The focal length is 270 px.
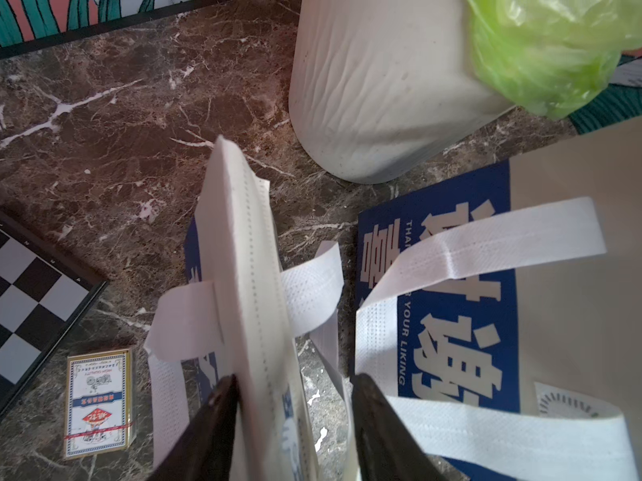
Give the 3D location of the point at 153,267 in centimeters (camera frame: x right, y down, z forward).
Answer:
(-20.0, 3.0, 30.1)

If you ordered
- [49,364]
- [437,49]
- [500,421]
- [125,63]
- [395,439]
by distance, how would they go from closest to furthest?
[395,439] < [500,421] < [437,49] < [49,364] < [125,63]

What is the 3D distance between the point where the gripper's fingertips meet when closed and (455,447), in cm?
9.7

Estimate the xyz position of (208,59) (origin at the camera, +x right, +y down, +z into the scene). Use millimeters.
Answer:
(-162, -243, 364)

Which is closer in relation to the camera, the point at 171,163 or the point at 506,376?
the point at 506,376

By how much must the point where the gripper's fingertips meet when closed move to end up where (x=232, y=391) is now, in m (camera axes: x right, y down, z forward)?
(-0.018, -0.002, -0.009)

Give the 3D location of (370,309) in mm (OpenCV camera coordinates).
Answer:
(30, 40, 174)

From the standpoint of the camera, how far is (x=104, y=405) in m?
0.25

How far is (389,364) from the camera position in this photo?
0.560 ft

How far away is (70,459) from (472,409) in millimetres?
368

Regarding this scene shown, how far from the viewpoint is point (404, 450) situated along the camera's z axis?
6.6cm

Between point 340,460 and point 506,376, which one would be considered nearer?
point 506,376

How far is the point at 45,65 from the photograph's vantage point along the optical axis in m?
0.30

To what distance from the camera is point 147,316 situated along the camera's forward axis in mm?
290

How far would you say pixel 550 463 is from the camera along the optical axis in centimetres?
12.8

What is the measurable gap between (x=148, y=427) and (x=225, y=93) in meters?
0.40

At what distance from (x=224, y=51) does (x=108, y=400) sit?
0.43 meters

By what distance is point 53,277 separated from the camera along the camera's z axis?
247 mm

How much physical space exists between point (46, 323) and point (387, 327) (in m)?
0.32

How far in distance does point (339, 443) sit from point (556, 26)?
15.04 inches

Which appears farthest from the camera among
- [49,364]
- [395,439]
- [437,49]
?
[49,364]

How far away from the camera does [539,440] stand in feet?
0.42

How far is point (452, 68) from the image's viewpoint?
180 millimetres

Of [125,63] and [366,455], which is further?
[125,63]

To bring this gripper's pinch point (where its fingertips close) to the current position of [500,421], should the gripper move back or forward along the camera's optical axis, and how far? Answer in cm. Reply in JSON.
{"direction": "forward", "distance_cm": 3.7}

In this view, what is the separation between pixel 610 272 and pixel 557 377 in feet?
0.19

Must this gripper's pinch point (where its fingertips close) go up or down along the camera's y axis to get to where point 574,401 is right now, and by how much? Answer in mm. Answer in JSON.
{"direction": "down", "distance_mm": 28}
